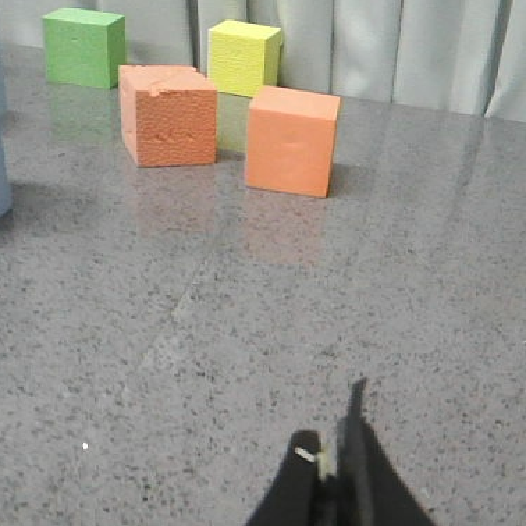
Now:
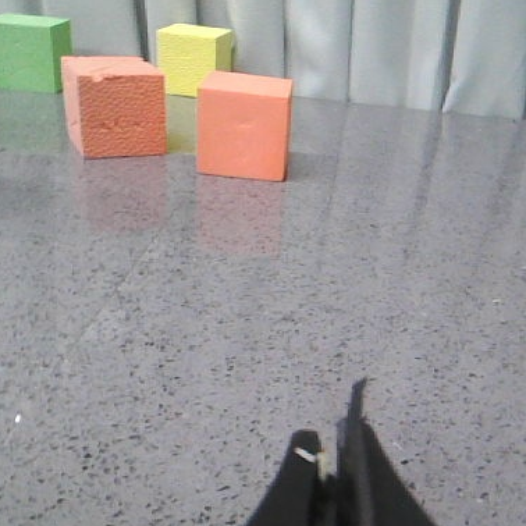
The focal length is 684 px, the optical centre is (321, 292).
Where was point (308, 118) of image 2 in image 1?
[352, 123]
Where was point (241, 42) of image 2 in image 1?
[289, 40]
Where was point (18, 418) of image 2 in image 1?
[85, 445]
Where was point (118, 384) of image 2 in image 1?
[174, 415]
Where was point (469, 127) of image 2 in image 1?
[511, 137]
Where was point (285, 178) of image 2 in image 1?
[328, 195]
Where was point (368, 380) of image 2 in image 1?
[400, 422]
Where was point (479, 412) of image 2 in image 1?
[503, 462]
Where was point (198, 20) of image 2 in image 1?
[248, 15]
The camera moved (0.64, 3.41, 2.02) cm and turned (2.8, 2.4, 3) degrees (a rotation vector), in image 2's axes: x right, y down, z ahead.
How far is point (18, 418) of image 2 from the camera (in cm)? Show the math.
Same point in image 1: (85, 445)
Lens distortion: small
Corrected for the turn = (85, 445) rotated by (-2.8, -2.4, -3) degrees = (59, 496)
Disparity in y = 496 - 418 = 78 px
Pixels from centre = 496 - 292 = 204 px
Depth = (focal length · move down - pixels from centre · move ahead) / disparity = (684 · 3.41 - 204 · 2.02) / 78 = (2332.44 - 412.08) / 78 = 1920.36 / 78 = 24.6 cm
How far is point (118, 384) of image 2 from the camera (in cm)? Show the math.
Same point in image 1: (174, 415)
Lens distortion: small
Corrected for the turn = (174, 415) rotated by (-2.8, -2.4, -3) degrees = (150, 460)
Disparity in y = 460 - 384 = 76 px
Pixels from centre = 460 - 292 = 168 px
Depth = (focal length · move down - pixels from centre · move ahead) / disparity = (684 · 3.41 - 168 · 2.02) / 76 = (2332.44 - 339.36) / 76 = 1993.08 / 76 = 26.2 cm
